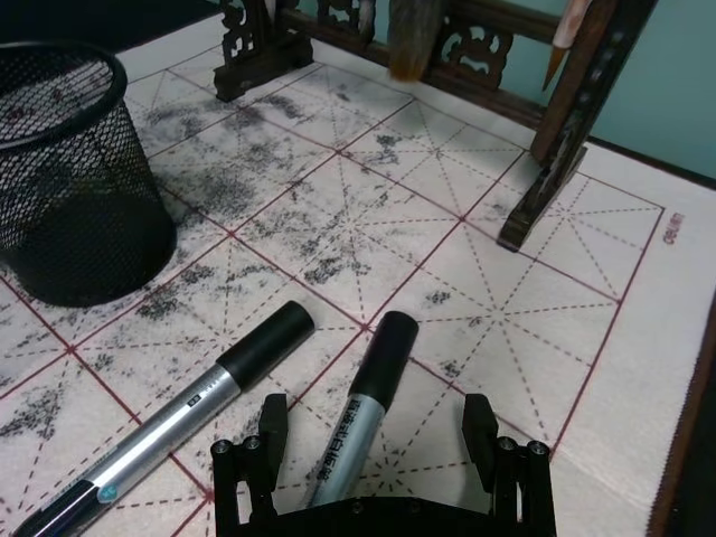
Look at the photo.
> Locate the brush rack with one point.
column 559, row 145
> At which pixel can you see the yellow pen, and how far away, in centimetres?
There isn't a yellow pen in this view.
